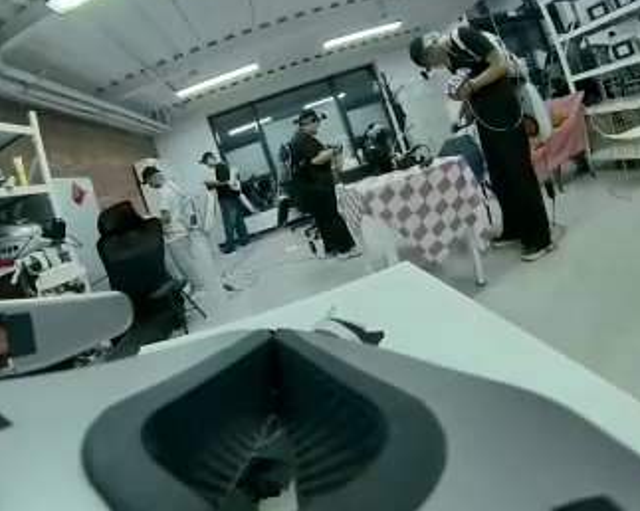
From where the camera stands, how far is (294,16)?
3.034 metres

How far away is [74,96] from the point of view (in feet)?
7.243

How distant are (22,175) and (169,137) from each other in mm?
3363

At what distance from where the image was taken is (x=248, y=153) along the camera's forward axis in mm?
4522

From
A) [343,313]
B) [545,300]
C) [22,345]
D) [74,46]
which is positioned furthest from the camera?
[74,46]

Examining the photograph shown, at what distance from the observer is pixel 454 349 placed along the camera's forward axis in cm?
34.6

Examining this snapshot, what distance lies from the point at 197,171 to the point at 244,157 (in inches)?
32.65

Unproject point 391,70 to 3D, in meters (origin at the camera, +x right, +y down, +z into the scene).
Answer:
(1.337, -3.164, 4.554)

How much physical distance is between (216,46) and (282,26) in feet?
2.977

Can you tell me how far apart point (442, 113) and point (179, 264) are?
491.0cm

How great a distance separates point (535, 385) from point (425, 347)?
0.137m

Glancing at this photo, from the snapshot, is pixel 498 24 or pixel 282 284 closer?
pixel 282 284

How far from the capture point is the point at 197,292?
9.838ft

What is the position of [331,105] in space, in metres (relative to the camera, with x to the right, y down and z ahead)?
(0.238, -2.425, 4.491)

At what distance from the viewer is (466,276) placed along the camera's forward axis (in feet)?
6.412

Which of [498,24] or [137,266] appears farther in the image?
[498,24]

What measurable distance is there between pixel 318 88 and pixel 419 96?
6.119 ft

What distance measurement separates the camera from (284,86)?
4.306 m

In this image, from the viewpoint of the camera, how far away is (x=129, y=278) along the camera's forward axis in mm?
1670

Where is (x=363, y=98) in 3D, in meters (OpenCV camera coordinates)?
(0.785, -2.584, 4.527)

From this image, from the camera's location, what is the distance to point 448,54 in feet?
5.382

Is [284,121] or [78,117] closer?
[78,117]

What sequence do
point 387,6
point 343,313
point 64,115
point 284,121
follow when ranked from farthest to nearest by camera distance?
point 284,121
point 387,6
point 64,115
point 343,313
